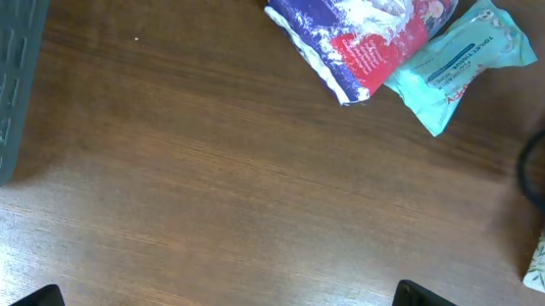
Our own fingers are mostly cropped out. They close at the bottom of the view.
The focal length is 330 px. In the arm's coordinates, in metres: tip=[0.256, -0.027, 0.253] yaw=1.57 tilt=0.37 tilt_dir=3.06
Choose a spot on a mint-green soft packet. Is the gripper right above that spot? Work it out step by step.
Mint-green soft packet: pixel (483, 42)
Where the gripper would land: (222, 195)
Gap right in the picture ≈ 0.240 m
Gap up in the picture ≈ 0.151 m
Picture right, in the arm's axes = (cos(yaw), sin(yaw)) = (cos(1.57), sin(1.57)) = (0.001, 1.000)
Picture up, in the arm's axes = (-sin(yaw), cos(yaw)) = (-1.000, 0.001)
Move = gap right × picture right + gap up × picture up = 0.240 × (0.001, 1.000) + 0.151 × (-1.000, 0.001) = (-0.151, 0.240) m
Target = tip + move = (0.256, -0.027) + (-0.151, 0.240) = (0.105, 0.213) m
Distance to move = √((-0.151)² + 0.240²) = 0.284 m
Lined up (within 0.02 m)? 0.284 ≥ 0.02, so no
